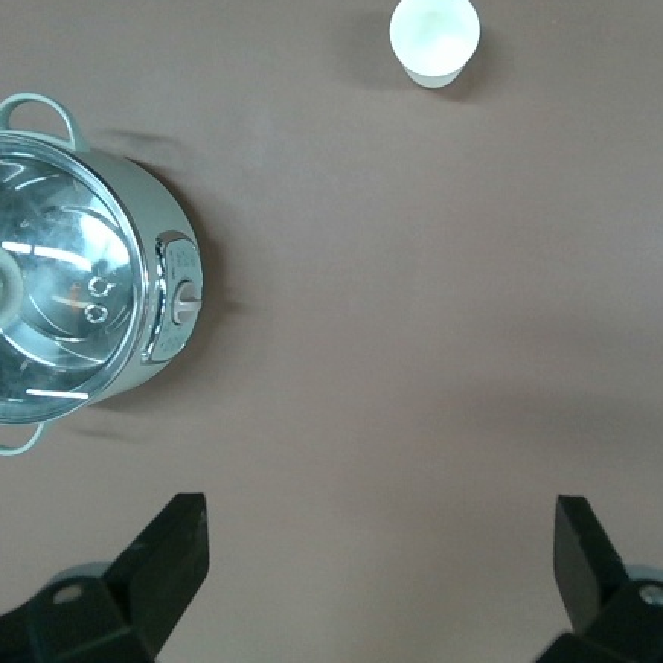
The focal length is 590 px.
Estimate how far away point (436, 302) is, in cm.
61.4
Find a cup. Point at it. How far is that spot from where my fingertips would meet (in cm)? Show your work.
Where the fingertips would meet: at (380, 527), depth: about 16.4 cm
Cup: at (435, 26), depth: about 52.4 cm
Forward = object depth - fingertip depth = 52.4 - 16.4 = 36.0 cm
Right of the fingertips: about 2.6 cm
Down from the fingertips: about -30.9 cm
Total distance = sqrt(forward^2 + right^2 + down^2) = sqrt(36.0^2 + 2.6^2 + (-30.9)^2) = 47.5 cm
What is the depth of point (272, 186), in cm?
60.3
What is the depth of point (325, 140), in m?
0.60
